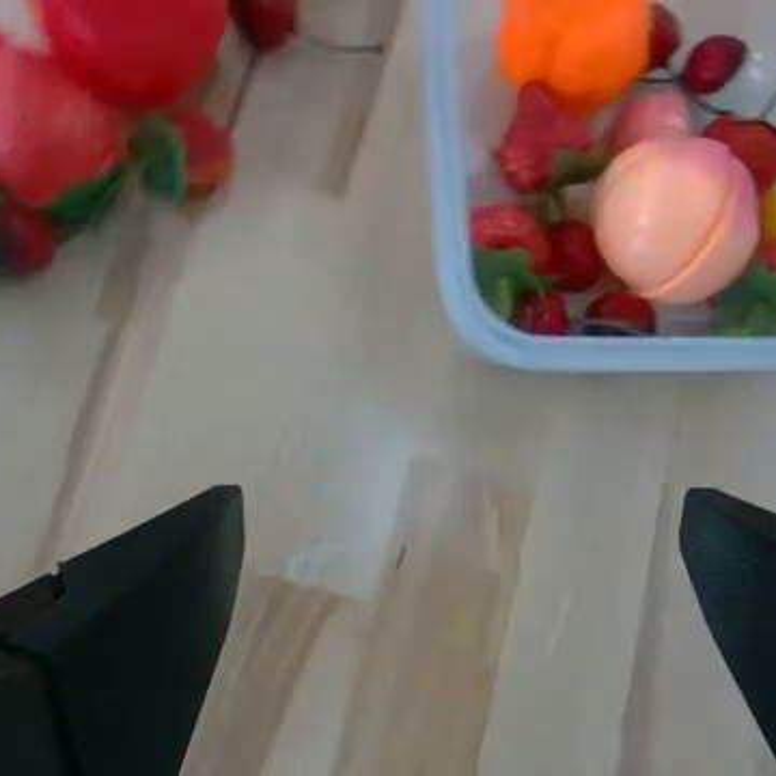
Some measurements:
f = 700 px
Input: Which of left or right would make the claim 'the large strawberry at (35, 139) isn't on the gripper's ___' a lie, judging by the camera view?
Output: Left
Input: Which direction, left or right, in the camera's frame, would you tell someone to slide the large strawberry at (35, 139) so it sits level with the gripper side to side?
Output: Right
